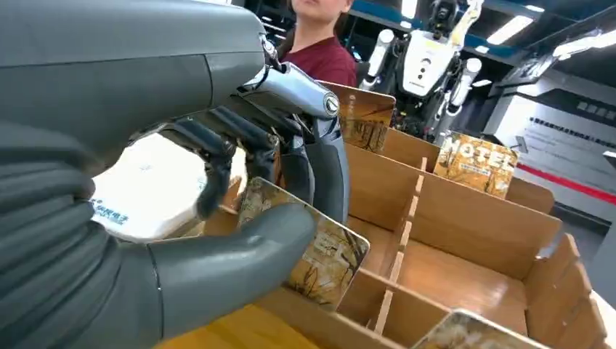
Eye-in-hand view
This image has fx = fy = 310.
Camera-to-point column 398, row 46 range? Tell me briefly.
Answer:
Estimated at 165 centimeters.
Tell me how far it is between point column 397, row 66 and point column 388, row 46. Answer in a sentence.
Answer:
I'd say 12 centimeters.
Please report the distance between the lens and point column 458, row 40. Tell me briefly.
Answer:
Estimated at 159 centimeters.
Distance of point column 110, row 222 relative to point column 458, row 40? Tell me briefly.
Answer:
approx 181 centimeters
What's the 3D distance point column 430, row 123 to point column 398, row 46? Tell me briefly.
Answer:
approx 46 centimeters
